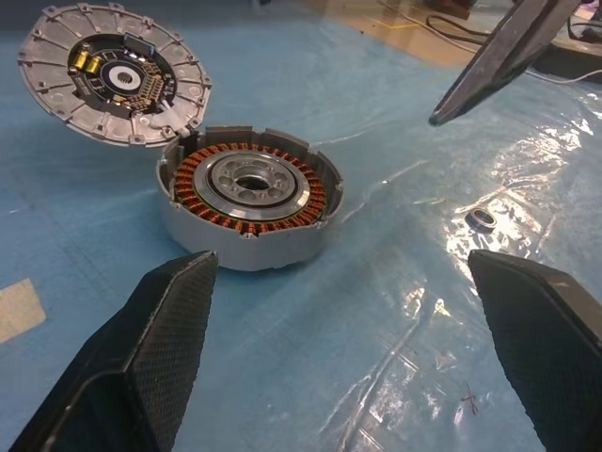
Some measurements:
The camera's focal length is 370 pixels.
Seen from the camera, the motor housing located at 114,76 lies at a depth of 19 cm.
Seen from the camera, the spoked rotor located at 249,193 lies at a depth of 18 cm.
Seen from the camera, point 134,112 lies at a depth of 19 cm.
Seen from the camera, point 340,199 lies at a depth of 19 cm.
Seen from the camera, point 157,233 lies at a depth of 20 cm.
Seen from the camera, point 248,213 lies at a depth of 17 cm.
